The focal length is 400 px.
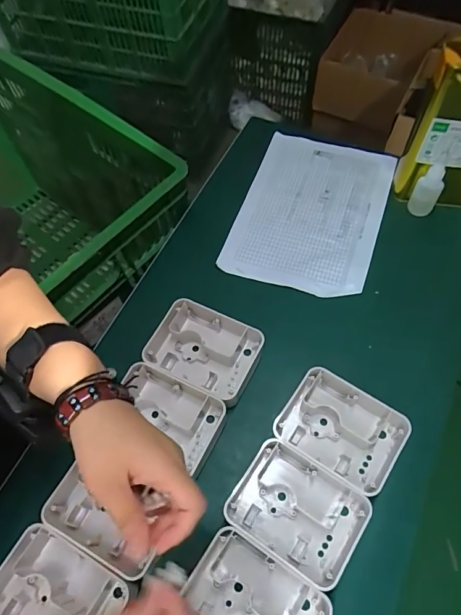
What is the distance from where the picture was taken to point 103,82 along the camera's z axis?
143.8cm

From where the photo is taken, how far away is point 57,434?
31.9 centimetres

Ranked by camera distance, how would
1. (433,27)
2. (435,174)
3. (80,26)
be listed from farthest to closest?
1. (80,26)
2. (433,27)
3. (435,174)

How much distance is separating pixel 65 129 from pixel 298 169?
445 mm

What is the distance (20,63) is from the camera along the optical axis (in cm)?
71.9

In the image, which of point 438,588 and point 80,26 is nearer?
point 438,588

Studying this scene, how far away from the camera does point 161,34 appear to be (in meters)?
1.25

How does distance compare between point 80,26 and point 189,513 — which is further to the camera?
point 80,26

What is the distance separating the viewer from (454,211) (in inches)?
23.09

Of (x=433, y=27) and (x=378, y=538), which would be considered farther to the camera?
(x=433, y=27)

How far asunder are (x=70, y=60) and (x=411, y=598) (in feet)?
5.50

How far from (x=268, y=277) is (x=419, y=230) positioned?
23.0 cm

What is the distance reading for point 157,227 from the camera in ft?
2.02

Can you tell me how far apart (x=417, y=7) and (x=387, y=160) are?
1.14m

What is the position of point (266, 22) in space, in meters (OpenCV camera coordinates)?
(0.128, -0.978, 1.488)

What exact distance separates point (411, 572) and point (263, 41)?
1.67 meters

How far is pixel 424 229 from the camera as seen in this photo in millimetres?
582

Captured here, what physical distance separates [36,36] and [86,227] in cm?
79.7

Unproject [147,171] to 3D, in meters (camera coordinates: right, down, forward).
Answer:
(-0.134, -0.218, 0.686)

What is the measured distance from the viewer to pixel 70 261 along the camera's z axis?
20.43 inches

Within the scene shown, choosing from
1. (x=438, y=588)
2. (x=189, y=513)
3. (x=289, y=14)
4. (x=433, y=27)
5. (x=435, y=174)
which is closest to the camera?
(x=189, y=513)

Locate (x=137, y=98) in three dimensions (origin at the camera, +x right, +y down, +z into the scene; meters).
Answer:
(-0.309, -0.695, 1.436)

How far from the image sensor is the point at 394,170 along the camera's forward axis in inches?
24.81
